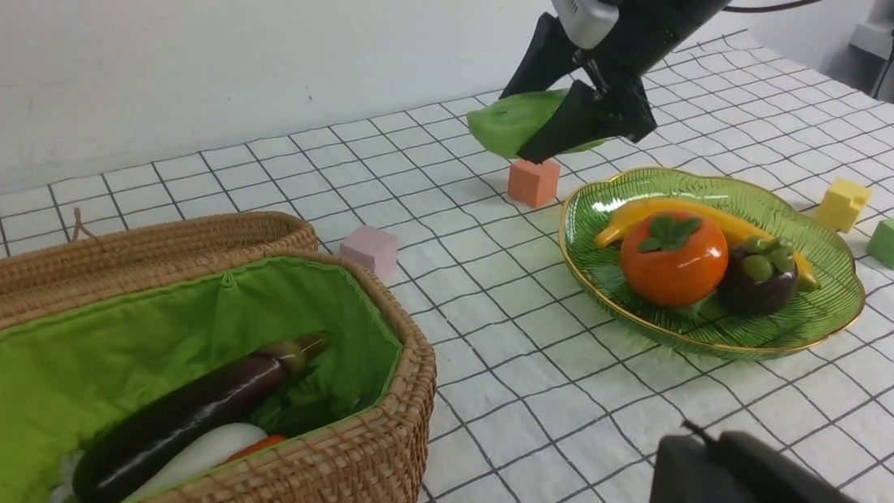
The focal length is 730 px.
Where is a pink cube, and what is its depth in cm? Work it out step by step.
Position in the image: (370, 245)
Opposite edges: (350, 235), (396, 261)
Size in the image = sqrt((396 - 350)**2 + (261 - 235)**2) = 53 px
True size ~ 4.3 cm
Depth = focal length * true size / size in the image = 730 * 4.3 / 53 = 59.2 cm
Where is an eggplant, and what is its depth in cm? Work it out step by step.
Position in the image: (218, 400)
Opposite edges: (74, 493), (314, 333)
Size in the image = sqrt((314 - 74)**2 + (493 - 333)**2) = 288 px
True size ~ 15.9 cm
Depth = focal length * true size / size in the image = 730 * 15.9 / 288 = 40.3 cm
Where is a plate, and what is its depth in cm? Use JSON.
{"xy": [717, 334], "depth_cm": 56.9}
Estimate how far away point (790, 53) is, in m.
1.21
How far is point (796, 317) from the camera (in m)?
0.58
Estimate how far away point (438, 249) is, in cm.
65.6
